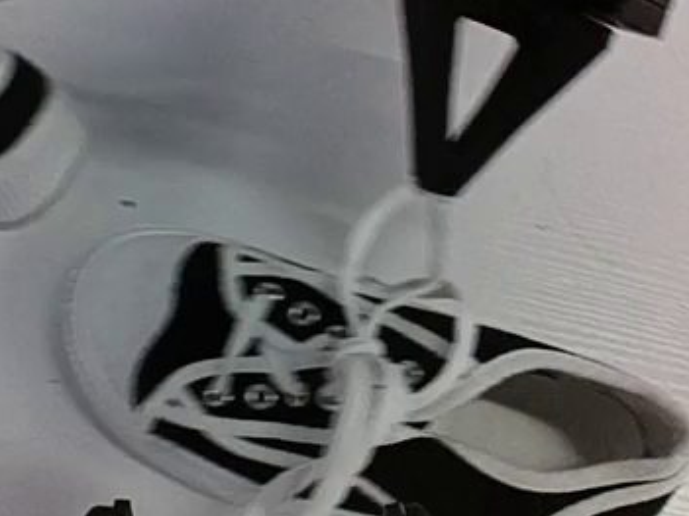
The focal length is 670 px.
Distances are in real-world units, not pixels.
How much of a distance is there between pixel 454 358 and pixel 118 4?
28.2 cm

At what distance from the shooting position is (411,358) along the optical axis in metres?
0.25

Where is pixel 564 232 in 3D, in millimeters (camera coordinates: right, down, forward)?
(106, -11, 312)

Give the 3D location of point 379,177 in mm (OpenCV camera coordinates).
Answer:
(17, -39, 320)

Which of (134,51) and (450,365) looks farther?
(134,51)

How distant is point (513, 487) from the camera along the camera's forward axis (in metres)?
0.22

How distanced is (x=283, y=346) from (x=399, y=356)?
43mm

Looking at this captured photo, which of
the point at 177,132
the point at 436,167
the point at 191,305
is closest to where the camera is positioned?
the point at 436,167

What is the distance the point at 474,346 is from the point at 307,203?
0.11 m

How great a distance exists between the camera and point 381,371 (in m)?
0.23

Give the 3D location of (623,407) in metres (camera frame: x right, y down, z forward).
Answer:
(0.109, 0.059, 0.242)

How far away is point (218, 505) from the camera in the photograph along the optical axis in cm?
25.7

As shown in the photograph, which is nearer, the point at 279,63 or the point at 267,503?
the point at 267,503

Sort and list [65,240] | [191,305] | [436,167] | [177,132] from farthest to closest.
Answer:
[177,132] > [65,240] > [191,305] > [436,167]

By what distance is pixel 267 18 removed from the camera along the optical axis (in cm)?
36.0

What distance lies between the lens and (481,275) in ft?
0.99

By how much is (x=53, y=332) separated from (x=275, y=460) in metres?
0.12

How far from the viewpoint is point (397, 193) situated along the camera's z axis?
317mm

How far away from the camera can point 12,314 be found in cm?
28.4

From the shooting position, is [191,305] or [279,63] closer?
[191,305]

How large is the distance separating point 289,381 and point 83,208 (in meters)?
0.14

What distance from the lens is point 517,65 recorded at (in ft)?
0.70

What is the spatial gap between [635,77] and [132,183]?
0.28 meters
